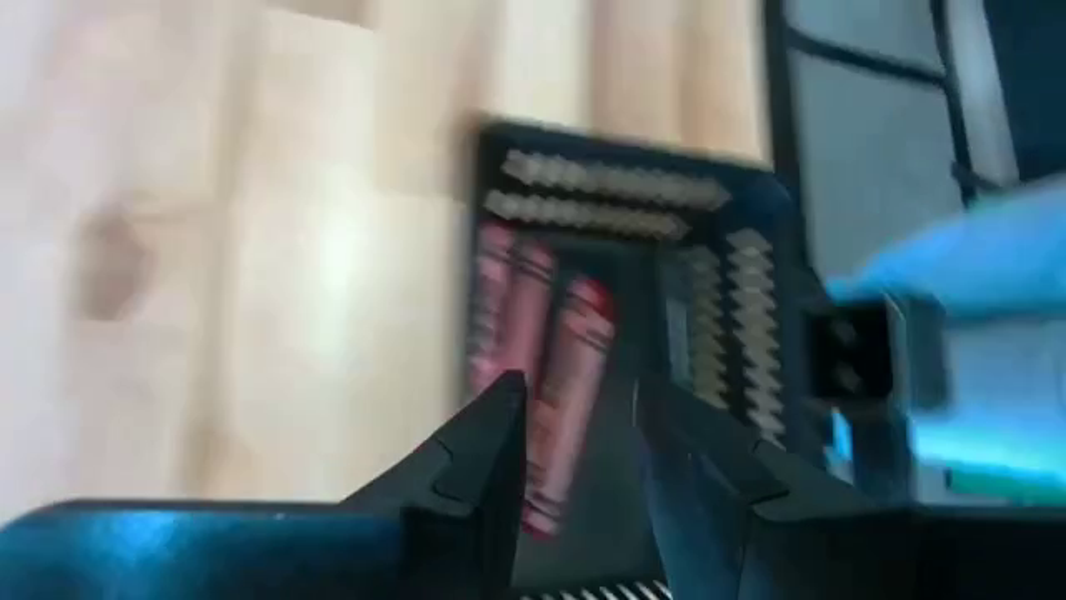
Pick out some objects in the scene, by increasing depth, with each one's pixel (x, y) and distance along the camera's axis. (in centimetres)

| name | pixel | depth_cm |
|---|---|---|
| red marker | [560, 414] | 18.8 |
| red marker | [495, 242] | 19.1 |
| red marker | [530, 292] | 19.5 |
| black plastic tray | [605, 537] | 19.5 |

